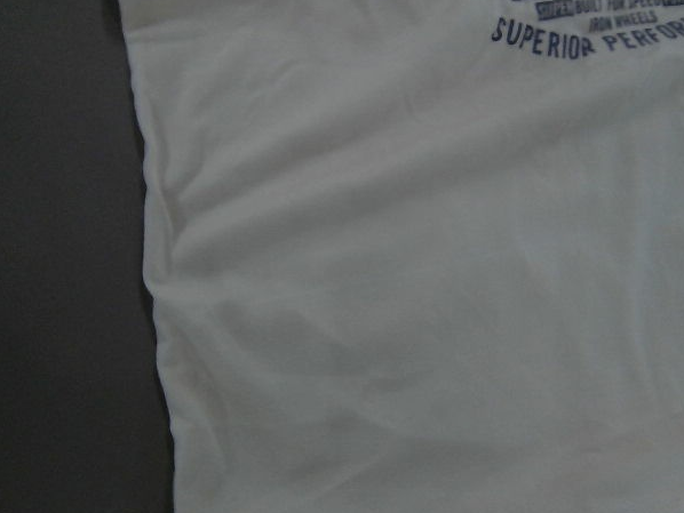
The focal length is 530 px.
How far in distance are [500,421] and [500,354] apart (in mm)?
27

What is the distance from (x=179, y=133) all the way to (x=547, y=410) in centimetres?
18.4

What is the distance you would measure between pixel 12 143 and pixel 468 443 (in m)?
0.203

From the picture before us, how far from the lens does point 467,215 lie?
0.214 metres

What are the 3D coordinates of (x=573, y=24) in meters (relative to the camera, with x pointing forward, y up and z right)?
(0.226, 0.099, 0.099)

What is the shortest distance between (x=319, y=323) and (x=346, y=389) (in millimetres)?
27

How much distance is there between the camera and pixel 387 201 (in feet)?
0.680

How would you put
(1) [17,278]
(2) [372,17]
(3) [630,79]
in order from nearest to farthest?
(1) [17,278], (2) [372,17], (3) [630,79]

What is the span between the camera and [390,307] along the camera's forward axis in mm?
208

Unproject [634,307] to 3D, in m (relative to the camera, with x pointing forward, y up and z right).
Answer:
(0.231, -0.022, 0.127)

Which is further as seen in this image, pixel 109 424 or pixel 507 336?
pixel 507 336

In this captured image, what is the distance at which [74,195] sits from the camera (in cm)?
18.8

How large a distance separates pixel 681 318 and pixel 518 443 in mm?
94

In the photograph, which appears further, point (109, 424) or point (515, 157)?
point (515, 157)

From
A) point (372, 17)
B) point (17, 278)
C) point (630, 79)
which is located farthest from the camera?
point (630, 79)

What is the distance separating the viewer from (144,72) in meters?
0.195

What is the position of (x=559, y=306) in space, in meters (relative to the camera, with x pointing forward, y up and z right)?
(0.226, -0.021, 0.092)

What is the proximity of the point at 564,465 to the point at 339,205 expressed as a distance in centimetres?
14.4

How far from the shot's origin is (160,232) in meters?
0.192

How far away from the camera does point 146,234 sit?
19.1cm

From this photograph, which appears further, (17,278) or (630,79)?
(630,79)

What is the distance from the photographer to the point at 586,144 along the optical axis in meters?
0.227

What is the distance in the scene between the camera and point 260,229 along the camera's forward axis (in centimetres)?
20.0
